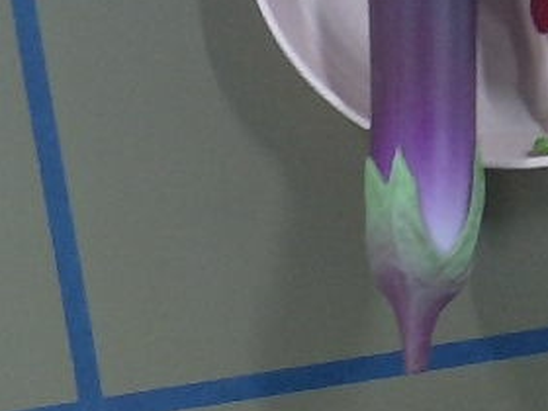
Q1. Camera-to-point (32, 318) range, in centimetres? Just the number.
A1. 36.7

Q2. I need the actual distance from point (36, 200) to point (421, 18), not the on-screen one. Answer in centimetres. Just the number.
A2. 16.9

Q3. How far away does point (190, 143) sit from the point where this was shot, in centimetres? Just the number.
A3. 37.3

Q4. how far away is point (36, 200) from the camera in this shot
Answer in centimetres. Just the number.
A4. 37.2

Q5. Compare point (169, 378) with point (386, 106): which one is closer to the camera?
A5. point (386, 106)

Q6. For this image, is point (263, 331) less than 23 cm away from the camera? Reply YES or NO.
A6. NO.

